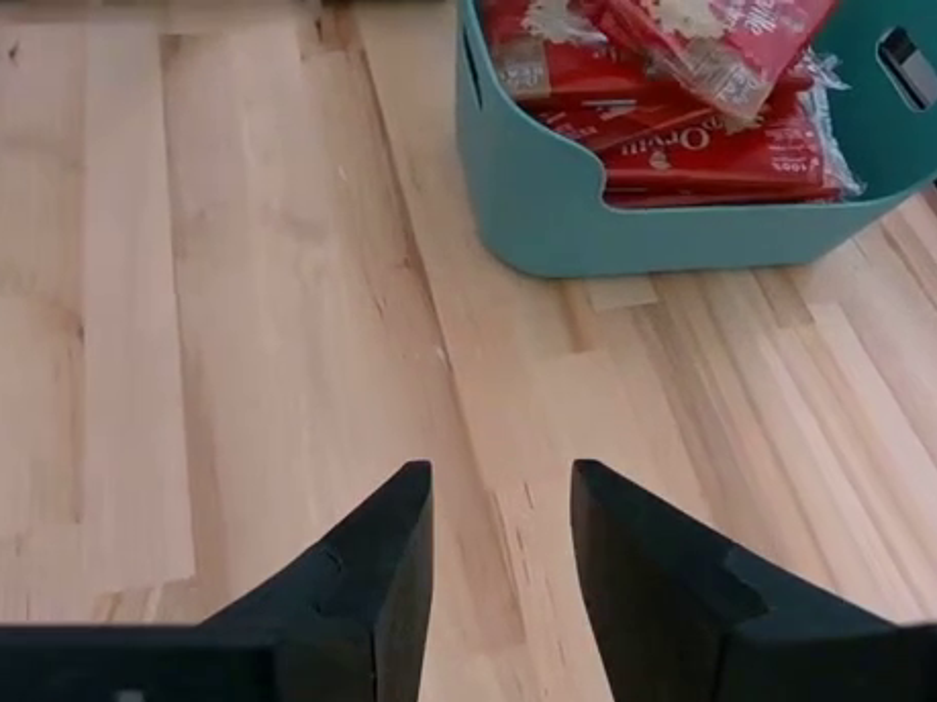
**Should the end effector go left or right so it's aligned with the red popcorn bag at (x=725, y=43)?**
right

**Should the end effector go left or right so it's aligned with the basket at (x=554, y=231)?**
right

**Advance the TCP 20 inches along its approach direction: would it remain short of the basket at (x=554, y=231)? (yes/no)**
no

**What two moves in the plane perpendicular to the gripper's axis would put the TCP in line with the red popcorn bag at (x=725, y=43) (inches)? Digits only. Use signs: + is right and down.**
5, -4

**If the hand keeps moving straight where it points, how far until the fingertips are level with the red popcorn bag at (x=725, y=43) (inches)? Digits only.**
10

